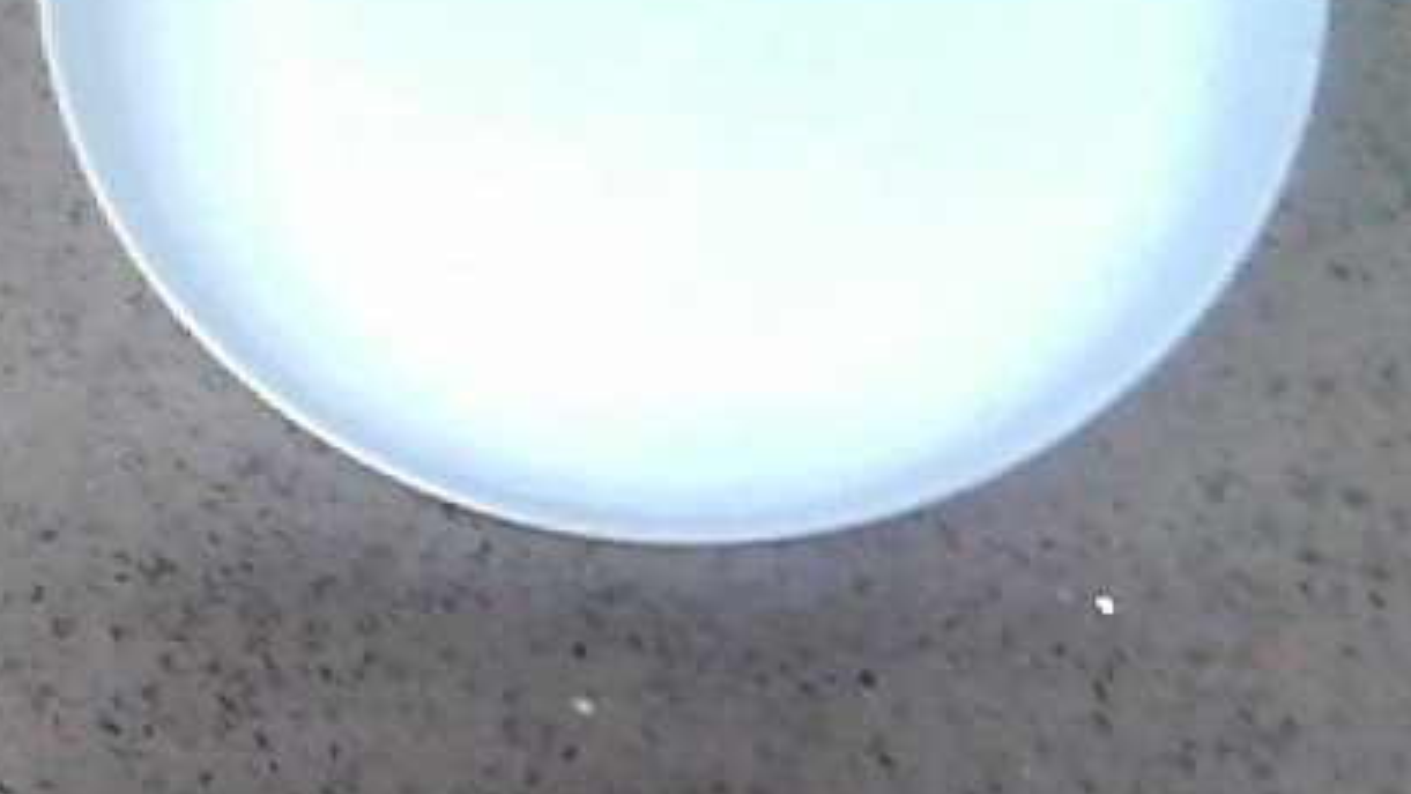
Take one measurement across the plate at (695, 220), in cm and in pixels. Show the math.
Real size ≈ 15.9 cm
Opposite edges: (112, 218), (1263, 218)
Size in pixels = 1263 − 112 = 1151 px
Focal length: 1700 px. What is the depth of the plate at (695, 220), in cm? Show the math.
Distance from the camera = focal length × real size / size in pixels = 1700 × 15.9 / 1151 = 23.5 cm
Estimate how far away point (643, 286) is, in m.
0.256
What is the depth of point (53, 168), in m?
0.266
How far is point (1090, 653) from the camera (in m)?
0.241
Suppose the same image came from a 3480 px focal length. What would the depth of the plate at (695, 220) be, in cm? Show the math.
Distance from the camera = focal length × real size / size in pixels = 3480 × 15.9 / 1151 = 48.1 cm
